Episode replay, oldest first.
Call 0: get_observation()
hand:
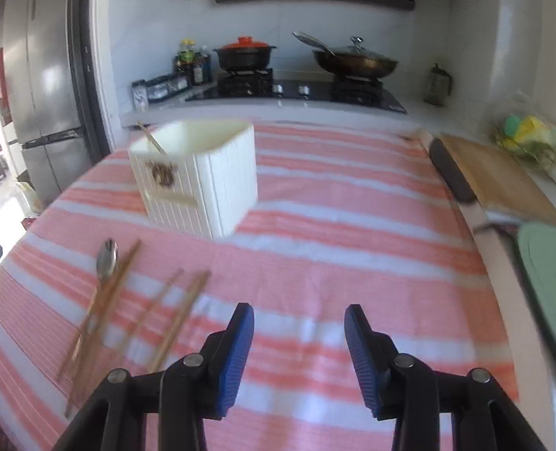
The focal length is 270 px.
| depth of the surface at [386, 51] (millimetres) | 955 |
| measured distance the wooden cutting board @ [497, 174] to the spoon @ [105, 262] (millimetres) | 674 |
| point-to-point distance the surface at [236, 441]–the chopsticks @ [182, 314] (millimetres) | 148 |
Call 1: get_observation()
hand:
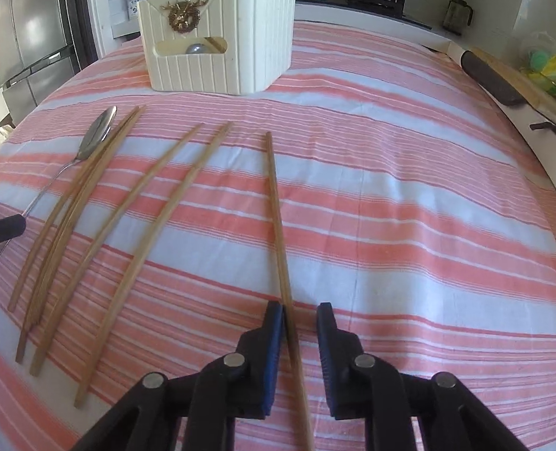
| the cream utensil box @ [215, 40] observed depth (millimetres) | 209 |
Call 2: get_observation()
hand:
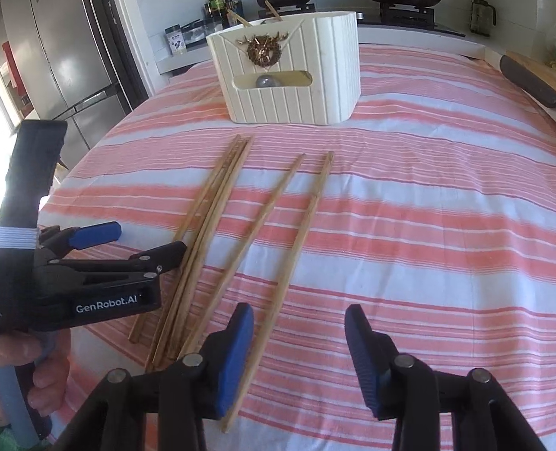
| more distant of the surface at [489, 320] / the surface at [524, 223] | surface at [524, 223] |
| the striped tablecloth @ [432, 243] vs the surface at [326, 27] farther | surface at [326, 27] |
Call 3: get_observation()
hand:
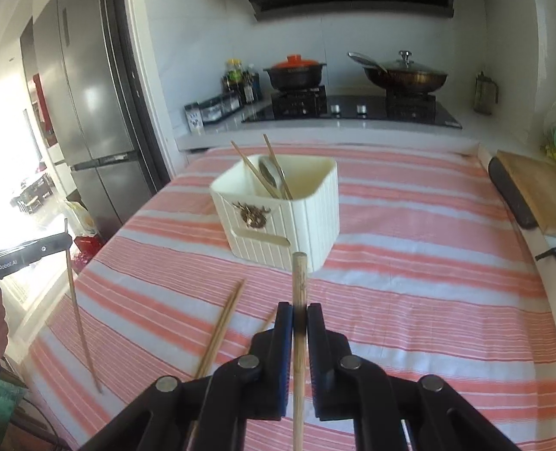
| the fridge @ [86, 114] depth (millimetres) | 937 |
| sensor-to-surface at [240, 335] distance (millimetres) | 312 |
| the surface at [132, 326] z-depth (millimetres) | 344 |
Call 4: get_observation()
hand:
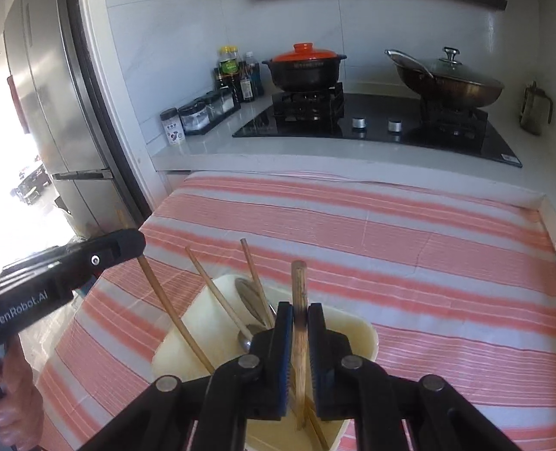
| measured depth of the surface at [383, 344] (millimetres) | 278 |
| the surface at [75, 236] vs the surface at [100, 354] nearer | surface at [100, 354] |
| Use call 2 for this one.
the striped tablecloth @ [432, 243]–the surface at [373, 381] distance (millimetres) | 126 |
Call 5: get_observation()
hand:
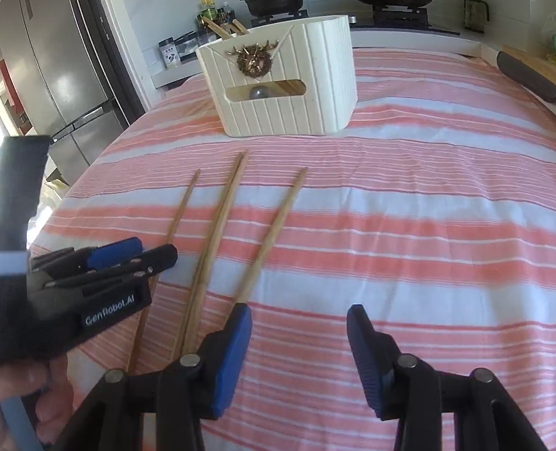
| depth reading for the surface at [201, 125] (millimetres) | 376 |
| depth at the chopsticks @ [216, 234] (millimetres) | 207 |
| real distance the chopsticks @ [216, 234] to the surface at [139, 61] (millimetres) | 856 |
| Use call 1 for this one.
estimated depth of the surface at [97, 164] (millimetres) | 191 |
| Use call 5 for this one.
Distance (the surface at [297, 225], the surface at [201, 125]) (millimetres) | 274 |
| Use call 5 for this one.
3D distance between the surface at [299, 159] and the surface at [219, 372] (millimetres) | 216 |
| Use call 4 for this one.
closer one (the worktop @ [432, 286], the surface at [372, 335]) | surface at [372, 335] |
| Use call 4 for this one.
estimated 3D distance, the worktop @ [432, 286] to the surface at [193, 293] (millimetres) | 354 |
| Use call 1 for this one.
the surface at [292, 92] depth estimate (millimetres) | 258 |
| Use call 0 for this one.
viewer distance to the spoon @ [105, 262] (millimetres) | 307 |
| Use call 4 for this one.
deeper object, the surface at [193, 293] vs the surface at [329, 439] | surface at [193, 293] |
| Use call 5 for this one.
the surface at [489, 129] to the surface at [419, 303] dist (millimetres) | 252 |
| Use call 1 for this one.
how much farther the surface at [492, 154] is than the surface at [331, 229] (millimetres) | 63 |
